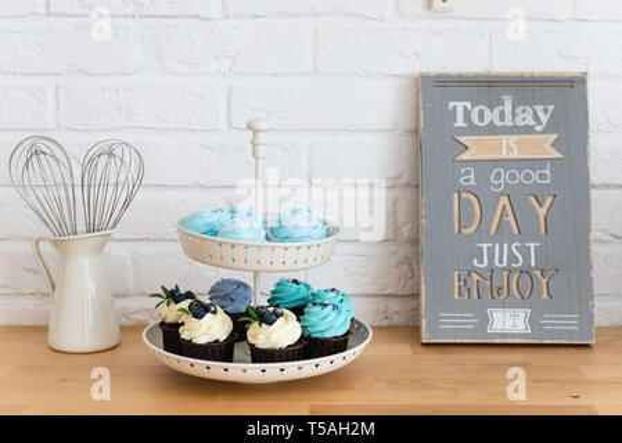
depth to the blue frosted cupcake swirl located at (297, 227):
145 cm
the cupcake with white frosting located at (172, 316) camera distance:
148 cm
camera depth of the two-tier cake stand:
143 cm
